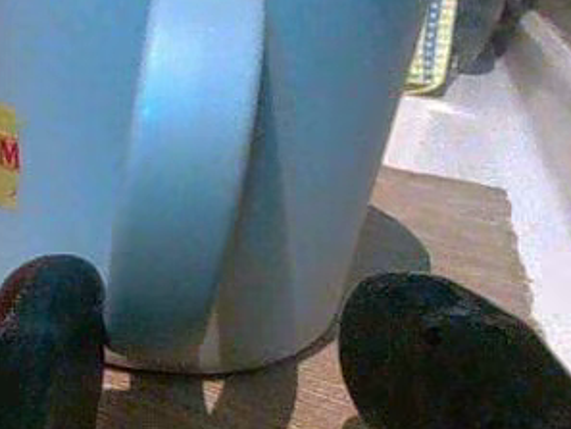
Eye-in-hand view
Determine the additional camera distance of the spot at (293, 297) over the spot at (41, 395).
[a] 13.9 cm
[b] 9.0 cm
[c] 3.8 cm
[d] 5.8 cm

d

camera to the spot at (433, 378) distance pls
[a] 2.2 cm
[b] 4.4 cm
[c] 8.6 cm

c

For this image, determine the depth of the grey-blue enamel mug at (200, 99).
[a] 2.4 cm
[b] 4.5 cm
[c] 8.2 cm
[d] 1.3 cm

c

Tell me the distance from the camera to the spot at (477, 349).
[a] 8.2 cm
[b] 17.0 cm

a

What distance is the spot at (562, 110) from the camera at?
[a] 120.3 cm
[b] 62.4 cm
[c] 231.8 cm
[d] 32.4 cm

d

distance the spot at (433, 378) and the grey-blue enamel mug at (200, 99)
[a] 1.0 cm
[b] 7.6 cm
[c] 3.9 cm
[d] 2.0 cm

c

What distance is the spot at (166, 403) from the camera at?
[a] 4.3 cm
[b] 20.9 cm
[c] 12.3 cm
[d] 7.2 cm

c

